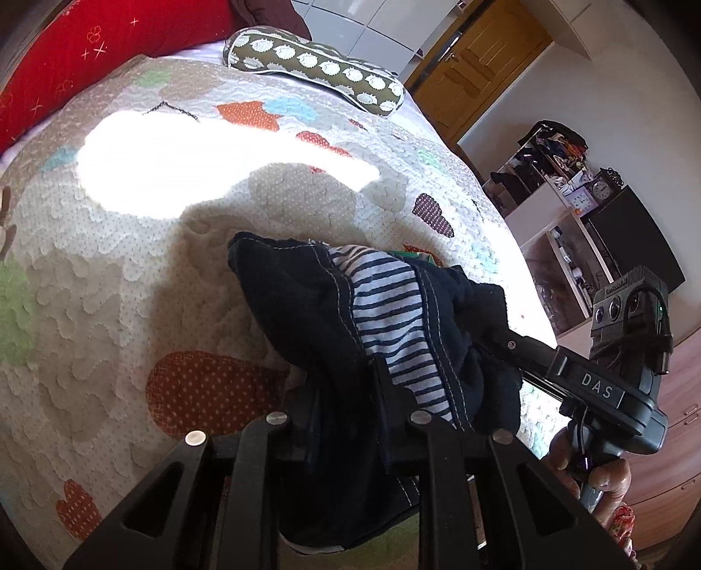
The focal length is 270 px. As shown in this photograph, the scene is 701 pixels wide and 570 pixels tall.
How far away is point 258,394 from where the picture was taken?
0.146 m

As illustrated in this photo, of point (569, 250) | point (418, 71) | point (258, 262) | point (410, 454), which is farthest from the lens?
point (418, 71)

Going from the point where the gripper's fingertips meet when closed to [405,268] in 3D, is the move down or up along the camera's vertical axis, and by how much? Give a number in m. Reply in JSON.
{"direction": "up", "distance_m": 0.048}

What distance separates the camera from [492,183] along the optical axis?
196.1cm

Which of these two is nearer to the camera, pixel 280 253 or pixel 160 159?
pixel 280 253

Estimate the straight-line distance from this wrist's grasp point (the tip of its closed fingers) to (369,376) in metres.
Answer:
0.022

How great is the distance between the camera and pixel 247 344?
0.520ft

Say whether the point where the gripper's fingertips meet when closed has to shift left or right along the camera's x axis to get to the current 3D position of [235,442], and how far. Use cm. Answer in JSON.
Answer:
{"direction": "left", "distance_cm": 3.5}

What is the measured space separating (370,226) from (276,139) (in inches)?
6.22

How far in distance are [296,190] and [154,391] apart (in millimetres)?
211

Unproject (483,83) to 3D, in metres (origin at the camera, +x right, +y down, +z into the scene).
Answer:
(1.417, -2.214, 1.894)

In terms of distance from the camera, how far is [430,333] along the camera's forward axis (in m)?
0.123

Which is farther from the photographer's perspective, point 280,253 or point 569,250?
point 569,250

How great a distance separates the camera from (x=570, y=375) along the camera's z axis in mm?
92

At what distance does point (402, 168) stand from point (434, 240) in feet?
0.459

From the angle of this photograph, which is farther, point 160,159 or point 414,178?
point 414,178

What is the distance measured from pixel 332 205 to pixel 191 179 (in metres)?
0.140

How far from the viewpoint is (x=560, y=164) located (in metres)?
1.326

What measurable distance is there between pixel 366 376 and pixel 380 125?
53.1cm

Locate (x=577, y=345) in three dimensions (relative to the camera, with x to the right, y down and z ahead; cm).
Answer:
(120.3, 26.4, 101.5)

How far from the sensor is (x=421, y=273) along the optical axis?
12.9 centimetres

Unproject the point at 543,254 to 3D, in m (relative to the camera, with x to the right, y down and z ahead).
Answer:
(1.253, -0.264, 1.384)

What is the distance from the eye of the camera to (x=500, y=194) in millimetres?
1920

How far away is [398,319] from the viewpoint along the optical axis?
123 millimetres

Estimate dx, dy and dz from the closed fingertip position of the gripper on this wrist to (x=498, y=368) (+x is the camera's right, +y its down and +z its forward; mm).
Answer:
(87, 7, 4)

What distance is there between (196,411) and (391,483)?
0.109 metres

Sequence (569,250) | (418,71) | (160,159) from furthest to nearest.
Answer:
1. (418,71)
2. (569,250)
3. (160,159)
